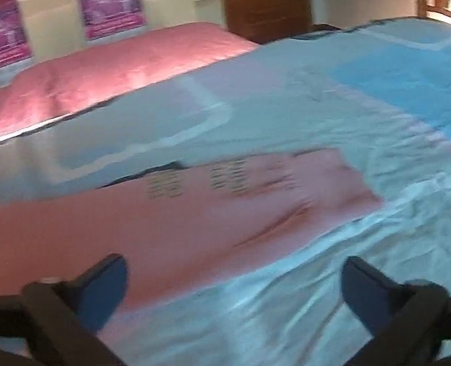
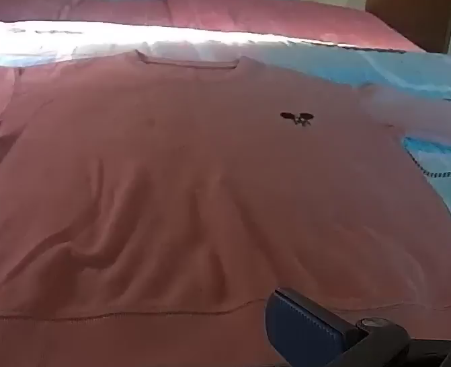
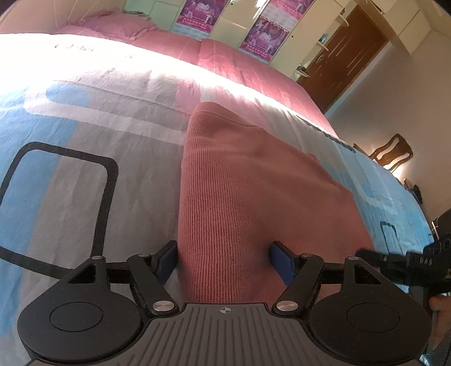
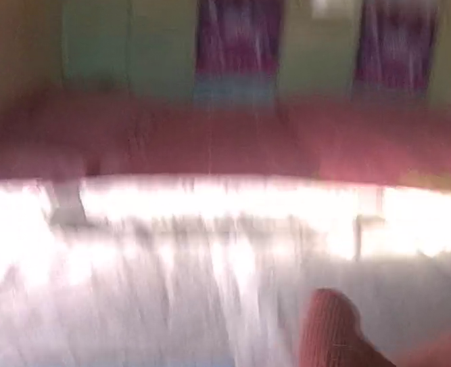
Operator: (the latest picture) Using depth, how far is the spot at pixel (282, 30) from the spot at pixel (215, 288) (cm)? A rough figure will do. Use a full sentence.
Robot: distance from the spot at pixel (282, 30) to the spot at pixel (215, 288) is roughly 216 centimeters
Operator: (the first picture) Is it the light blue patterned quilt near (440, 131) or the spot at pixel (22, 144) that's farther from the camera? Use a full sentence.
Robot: Given the light blue patterned quilt near (440, 131) and the spot at pixel (22, 144), the farther one from the lens is the spot at pixel (22, 144).
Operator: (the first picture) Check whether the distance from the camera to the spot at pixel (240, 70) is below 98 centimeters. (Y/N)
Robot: Y
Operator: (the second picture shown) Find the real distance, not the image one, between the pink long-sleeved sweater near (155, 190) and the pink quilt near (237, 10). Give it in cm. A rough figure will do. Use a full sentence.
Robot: The distance of the pink long-sleeved sweater near (155, 190) from the pink quilt near (237, 10) is about 165 centimeters.
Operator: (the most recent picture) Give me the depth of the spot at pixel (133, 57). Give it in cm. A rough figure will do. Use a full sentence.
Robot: Measured from the camera, the spot at pixel (133, 57) is 223 centimeters away.
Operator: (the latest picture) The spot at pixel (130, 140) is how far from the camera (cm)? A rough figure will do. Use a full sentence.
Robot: The z-distance from the camera to the spot at pixel (130, 140) is 136 centimeters.
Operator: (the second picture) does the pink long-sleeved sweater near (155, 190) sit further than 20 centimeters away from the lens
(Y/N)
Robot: Y
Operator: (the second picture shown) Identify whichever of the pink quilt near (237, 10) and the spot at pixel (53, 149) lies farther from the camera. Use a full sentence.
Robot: Comparing the spot at pixel (53, 149) and the pink quilt near (237, 10), the more distant object is the pink quilt near (237, 10).
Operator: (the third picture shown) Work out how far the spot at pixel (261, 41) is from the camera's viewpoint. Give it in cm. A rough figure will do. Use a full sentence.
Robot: The scene depth at the spot at pixel (261, 41) is 182 centimeters.
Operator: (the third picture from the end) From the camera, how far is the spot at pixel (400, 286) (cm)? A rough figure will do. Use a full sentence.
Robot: Measured from the camera, the spot at pixel (400, 286) is 41 centimeters away.
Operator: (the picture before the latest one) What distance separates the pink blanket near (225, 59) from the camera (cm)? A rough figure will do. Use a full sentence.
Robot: From where the picture was taken, the pink blanket near (225, 59) is about 111 centimeters away.
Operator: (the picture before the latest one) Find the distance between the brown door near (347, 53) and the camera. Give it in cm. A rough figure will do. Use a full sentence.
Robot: Along the camera's viewing axis, the brown door near (347, 53) is 221 centimeters out.
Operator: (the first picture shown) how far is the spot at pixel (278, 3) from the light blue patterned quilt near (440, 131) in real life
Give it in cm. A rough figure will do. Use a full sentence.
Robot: A string stretched from the light blue patterned quilt near (440, 131) to the spot at pixel (278, 3) would measure 323 centimeters.
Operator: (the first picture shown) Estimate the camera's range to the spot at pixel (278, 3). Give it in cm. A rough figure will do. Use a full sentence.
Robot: The camera sees the spot at pixel (278, 3) at a depth of 327 centimeters.
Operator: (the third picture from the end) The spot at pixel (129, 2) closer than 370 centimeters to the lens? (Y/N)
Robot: Y
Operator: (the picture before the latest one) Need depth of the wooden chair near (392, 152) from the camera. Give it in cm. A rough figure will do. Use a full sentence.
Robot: Relative to the camera, the wooden chair near (392, 152) sits at a depth of 209 centimeters.
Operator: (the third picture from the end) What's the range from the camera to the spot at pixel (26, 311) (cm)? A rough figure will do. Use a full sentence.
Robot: From where the picture was taken, the spot at pixel (26, 311) is about 34 centimeters away.
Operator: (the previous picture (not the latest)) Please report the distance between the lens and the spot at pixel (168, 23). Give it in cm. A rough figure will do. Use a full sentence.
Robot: The scene depth at the spot at pixel (168, 23) is 151 centimeters.
